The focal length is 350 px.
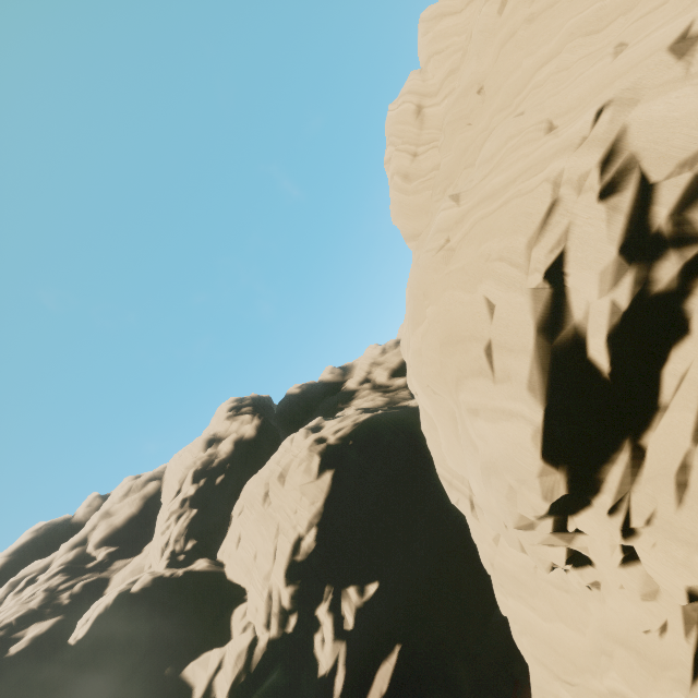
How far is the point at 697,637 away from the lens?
1007 cm

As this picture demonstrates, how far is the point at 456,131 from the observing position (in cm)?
1773

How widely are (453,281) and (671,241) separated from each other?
532 centimetres

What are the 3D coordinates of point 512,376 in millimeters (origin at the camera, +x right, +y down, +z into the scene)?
(4562, 778, 9766)

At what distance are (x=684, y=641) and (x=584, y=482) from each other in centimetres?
567

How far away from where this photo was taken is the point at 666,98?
310 inches

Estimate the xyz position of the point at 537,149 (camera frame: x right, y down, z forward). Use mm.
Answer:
(5496, -5815, 10195)

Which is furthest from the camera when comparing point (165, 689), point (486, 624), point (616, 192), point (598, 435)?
point (165, 689)

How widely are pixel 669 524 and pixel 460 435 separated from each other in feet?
19.9

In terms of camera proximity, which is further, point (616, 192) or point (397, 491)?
point (397, 491)

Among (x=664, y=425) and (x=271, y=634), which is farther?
(x=271, y=634)

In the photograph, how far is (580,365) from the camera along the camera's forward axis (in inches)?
370

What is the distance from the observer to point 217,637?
149 ft

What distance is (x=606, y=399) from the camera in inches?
366

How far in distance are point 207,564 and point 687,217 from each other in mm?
63459

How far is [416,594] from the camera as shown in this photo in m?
40.3

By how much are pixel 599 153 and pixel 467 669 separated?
48.0 meters

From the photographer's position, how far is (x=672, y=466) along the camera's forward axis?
857 centimetres

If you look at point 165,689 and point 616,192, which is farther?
point 165,689

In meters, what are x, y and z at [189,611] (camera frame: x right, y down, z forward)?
(-22.58, 37.06, 49.31)

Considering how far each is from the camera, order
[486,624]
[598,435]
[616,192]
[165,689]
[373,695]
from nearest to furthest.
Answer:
[616,192] → [598,435] → [373,695] → [486,624] → [165,689]

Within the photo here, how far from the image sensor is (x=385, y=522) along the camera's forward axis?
45.6m

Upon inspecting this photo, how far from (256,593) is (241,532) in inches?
427
